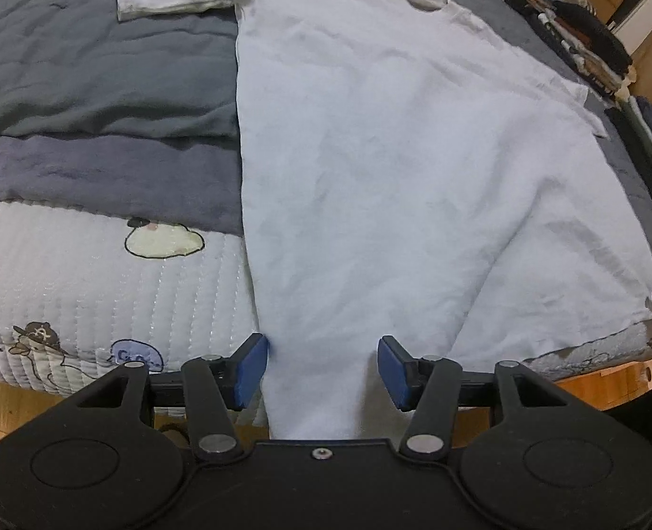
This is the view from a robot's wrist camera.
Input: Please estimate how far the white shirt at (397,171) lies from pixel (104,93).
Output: 211 mm
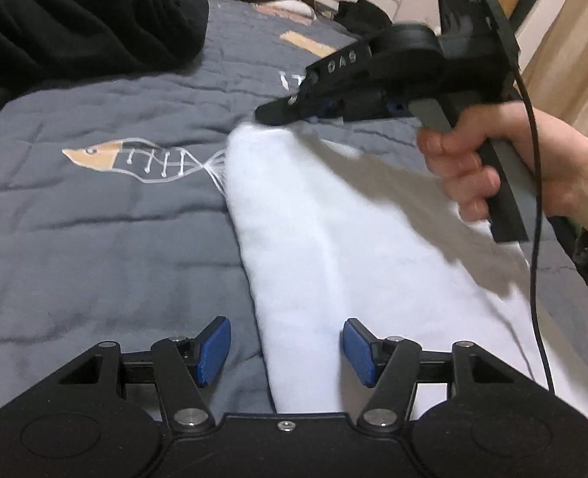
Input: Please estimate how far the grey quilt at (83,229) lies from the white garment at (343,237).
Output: 159 mm
